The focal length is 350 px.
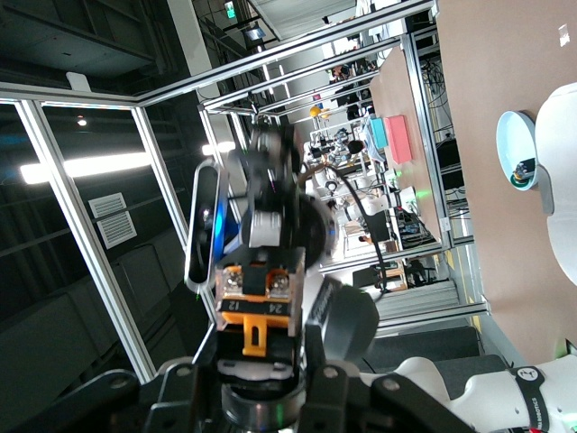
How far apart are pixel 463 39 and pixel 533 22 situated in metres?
0.38

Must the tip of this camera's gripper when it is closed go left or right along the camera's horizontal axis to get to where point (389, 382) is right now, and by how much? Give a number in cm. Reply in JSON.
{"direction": "right", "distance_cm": 4.1}

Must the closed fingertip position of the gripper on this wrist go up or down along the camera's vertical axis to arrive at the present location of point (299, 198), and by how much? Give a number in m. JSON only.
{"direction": "up", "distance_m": 0.070}

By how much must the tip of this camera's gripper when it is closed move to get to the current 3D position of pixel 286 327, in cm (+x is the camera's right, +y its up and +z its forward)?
(0.9, 2.0, -3.8)

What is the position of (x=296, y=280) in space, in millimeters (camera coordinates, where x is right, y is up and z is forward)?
(2, -23, 130)

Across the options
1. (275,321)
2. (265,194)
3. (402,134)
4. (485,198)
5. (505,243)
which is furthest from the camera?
(402,134)

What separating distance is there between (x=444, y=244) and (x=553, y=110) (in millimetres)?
1927

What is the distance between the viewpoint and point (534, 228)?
835 millimetres

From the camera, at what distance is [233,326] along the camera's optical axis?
5.06 inches

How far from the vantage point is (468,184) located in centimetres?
127.4

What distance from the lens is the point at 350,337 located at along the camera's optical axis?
0.25 m

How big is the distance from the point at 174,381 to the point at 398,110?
9.317 feet

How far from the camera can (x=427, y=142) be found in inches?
79.68

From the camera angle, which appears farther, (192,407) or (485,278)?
(485,278)

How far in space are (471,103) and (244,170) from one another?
111.1 centimetres

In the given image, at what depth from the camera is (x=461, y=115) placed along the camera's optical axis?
1174 mm

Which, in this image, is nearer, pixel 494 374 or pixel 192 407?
pixel 192 407

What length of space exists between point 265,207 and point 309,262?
7.7 cm

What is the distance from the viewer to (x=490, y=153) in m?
0.99

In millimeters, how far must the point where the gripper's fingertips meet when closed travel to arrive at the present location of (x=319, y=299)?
108

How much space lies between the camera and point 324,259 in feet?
0.75

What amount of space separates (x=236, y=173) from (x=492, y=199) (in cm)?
106.9

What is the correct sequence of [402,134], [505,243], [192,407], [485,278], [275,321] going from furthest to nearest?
[402,134], [485,278], [505,243], [275,321], [192,407]

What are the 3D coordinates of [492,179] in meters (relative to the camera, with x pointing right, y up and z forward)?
(0.596, 0.115, 1.022)

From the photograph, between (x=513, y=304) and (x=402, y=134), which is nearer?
(x=513, y=304)

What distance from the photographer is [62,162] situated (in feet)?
3.14

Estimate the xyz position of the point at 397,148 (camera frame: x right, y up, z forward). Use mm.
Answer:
(797, 521, 2610)
